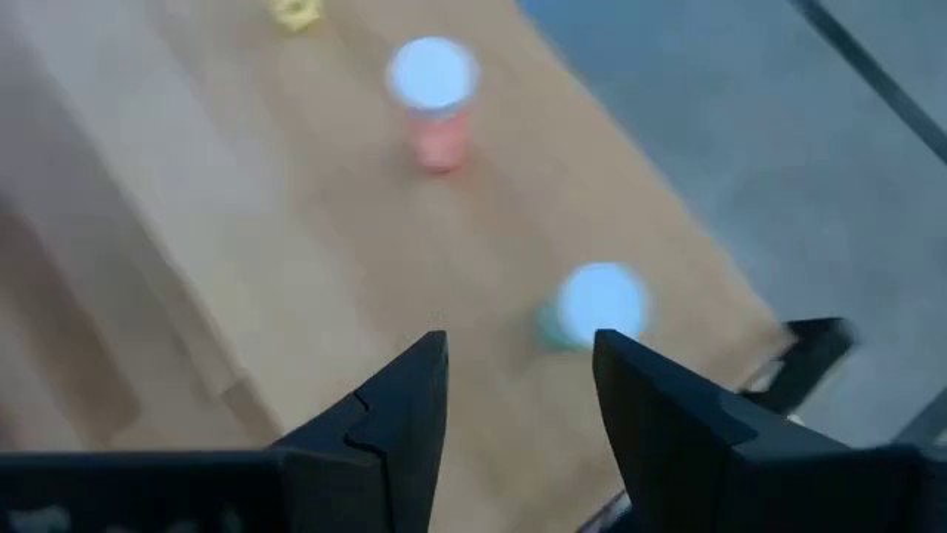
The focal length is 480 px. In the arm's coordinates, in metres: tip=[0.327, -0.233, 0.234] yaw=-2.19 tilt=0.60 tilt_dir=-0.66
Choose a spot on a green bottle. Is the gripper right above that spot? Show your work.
Green bottle: at (594, 308)
Where the gripper would land: (500, 365)
Offset right in the picture ≈ 0.024 m
Offset up in the picture ≈ 0.015 m
Picture right, in the arm's axes = (cos(yaw), sin(yaw)) = (cos(-2.19), sin(-2.19)) = (-0.580, -0.814)
Picture up, in the arm's axes = (-sin(yaw), cos(yaw)) = (0.814, -0.580)
Move = offset right × picture right + offset up × picture up = 0.024 × (-0.580, -0.814) + 0.015 × (0.814, -0.580) = (-0.002, -0.028) m
New position = tip + move = (0.327, -0.233) + (-0.002, -0.028) = (0.325, -0.261) m
Length of the move = √((-0.002)² + (-0.028)²) = 0.028 m
Lined up (within 0.02 m)? 0.028 ≥ 0.02, so no
